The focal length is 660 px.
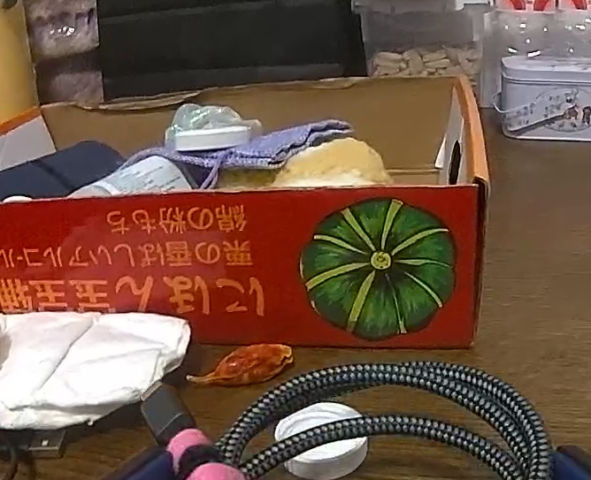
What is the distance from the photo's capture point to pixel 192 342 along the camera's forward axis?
281 millimetres

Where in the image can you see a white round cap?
(330, 459)

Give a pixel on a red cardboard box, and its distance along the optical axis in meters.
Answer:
(155, 278), 0.270 meters

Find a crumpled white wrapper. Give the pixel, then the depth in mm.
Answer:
(66,362), 237 mm

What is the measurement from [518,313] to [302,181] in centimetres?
11.6

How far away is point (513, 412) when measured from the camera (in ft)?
0.478

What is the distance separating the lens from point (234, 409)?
237 millimetres

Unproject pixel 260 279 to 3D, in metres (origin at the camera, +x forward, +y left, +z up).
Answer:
(0.260, 0.014, -0.016)

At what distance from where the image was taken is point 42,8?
0.626 m

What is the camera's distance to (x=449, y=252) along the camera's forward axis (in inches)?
9.44

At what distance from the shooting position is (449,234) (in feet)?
0.776

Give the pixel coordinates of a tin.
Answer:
(562, 110)

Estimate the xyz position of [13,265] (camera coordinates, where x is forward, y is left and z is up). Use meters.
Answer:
(0.282, 0.129, -0.010)

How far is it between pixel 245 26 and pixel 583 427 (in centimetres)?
49.1

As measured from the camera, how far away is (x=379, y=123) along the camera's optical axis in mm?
451

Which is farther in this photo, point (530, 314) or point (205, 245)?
point (530, 314)

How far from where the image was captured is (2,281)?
0.288m

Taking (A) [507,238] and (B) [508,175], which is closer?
(A) [507,238]

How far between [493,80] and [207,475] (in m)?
0.539

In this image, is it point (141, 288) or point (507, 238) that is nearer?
point (141, 288)

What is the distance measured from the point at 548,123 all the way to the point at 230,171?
317mm
